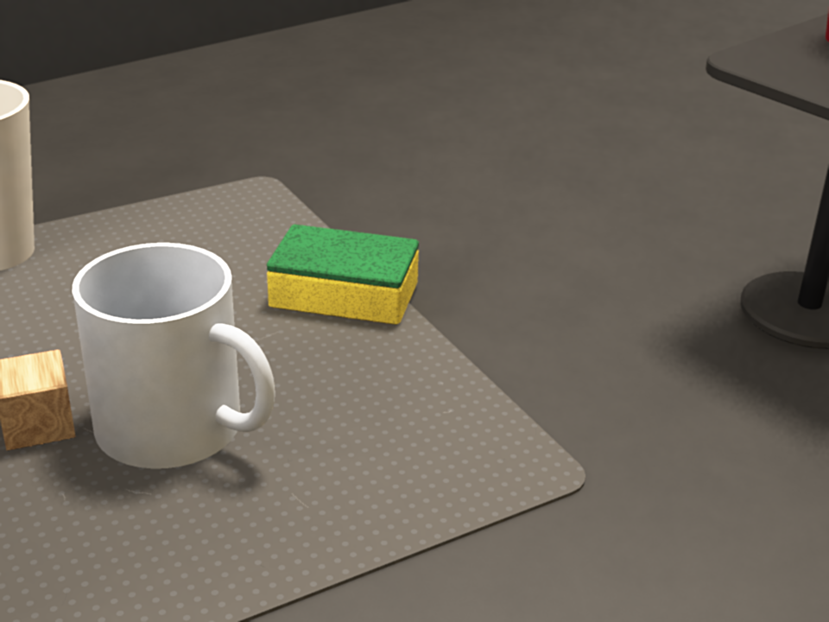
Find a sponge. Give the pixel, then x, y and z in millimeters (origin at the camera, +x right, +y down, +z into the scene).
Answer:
[343,274], at (-46, -24, 773)

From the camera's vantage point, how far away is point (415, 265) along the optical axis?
814 millimetres

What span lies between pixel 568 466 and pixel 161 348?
23.2 centimetres

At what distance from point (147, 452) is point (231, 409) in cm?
5.1

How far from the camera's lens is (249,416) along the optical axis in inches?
25.37

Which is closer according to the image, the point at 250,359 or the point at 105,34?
the point at 250,359

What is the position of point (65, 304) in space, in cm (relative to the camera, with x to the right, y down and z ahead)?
(-23.3, -0.4, 79.8)

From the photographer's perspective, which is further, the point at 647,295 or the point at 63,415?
the point at 647,295

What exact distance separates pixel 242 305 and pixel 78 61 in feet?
1.779

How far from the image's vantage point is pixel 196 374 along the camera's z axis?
0.635 metres

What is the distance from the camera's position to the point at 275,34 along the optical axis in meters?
1.262

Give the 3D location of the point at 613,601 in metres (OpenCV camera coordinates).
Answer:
(0.097, 0.142, 0.585)

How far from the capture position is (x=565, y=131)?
1064 mm

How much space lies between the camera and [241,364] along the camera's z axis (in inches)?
29.30

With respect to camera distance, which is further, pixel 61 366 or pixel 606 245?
pixel 606 245

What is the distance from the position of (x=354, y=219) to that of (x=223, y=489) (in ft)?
1.054

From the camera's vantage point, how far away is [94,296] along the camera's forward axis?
663 millimetres

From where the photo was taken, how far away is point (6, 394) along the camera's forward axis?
649 millimetres
